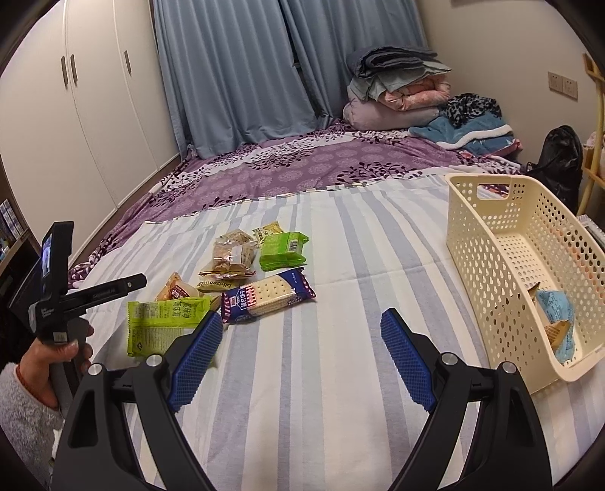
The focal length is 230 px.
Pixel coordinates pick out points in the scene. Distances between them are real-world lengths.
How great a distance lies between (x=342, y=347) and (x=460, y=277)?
7.14 inches

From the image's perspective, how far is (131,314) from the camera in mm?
241

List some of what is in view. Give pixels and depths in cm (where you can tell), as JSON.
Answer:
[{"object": "cracker pack", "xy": [268, 295], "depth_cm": 28.7}, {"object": "light blue packet", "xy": [556, 313]}, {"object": "basket", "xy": [487, 241], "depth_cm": 16.8}, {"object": "lime packet", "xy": [163, 321], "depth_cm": 23.9}]

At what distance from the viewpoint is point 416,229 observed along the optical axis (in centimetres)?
35.5

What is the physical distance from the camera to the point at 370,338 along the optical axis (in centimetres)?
22.9

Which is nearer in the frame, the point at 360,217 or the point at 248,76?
the point at 360,217

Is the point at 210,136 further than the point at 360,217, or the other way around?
the point at 210,136

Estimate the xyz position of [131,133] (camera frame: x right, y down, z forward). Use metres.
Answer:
(-0.921, -0.627, 0.888)

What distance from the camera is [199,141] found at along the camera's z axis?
1366mm

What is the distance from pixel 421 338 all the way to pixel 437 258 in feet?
0.821

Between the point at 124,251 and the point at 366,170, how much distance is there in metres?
0.869

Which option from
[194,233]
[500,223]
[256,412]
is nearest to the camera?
[256,412]

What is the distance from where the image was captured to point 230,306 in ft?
0.922

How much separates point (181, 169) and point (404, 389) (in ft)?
5.153

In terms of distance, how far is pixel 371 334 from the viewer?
0.764 feet

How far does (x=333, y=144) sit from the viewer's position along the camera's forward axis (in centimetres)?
110.0

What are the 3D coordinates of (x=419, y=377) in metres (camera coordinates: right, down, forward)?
(0.044, 0.048, 0.069)

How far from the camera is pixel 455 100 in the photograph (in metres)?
0.874
